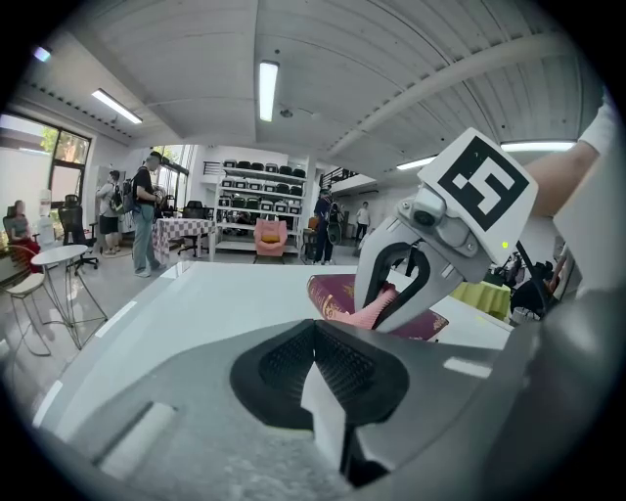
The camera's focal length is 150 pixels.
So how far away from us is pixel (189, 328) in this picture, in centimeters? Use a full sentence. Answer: Relative to the camera, pixel (189, 328) sits at a depth of 16.5 centimeters.
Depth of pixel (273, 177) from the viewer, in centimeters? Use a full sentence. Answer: From the lens, pixel (273, 177) is about 333.1 centimeters away.
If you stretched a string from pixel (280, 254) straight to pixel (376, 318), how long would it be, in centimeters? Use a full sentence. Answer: distance from pixel (280, 254) to pixel (376, 318) is roughly 272.8 centimeters
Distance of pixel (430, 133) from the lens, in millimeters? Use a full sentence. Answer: Seen from the camera, pixel (430, 133) lies at a depth of 1895 millimeters.
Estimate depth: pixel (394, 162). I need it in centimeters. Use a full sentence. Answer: Relative to the camera, pixel (394, 162) sits at a depth of 350.9 centimeters.
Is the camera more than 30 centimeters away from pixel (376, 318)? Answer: no
